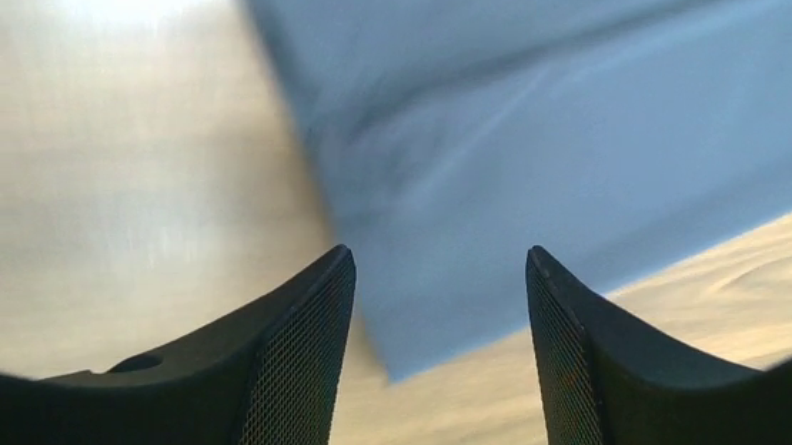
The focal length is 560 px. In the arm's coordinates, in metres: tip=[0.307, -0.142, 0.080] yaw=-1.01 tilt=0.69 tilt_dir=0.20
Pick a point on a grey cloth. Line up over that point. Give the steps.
Grey cloth: at (610, 53)
Spot straight below the gripper: (395, 198)
Error right in the picture ≈ 0.086 m
Error up in the picture ≈ 0.054 m
Picture right, in the arm's axes = (cos(yaw), sin(yaw)) = (cos(-1.01), sin(-1.01)) = (0.532, -0.847)
Picture up, in the arm's axes = (-sin(yaw), cos(yaw)) = (0.847, 0.532)
Move = error right × picture right + error up × picture up = 0.086 × (0.532, -0.847) + 0.054 × (0.847, 0.532) = (0.091, -0.044) m
Goal = tip + move = (0.307, -0.142) + (0.091, -0.044) = (0.398, -0.186) m
Distance to move = √(0.091² + (-0.044)²) = 0.101 m
Already lined up (within 0.02 m)? 0.101 ≥ 0.02, so no
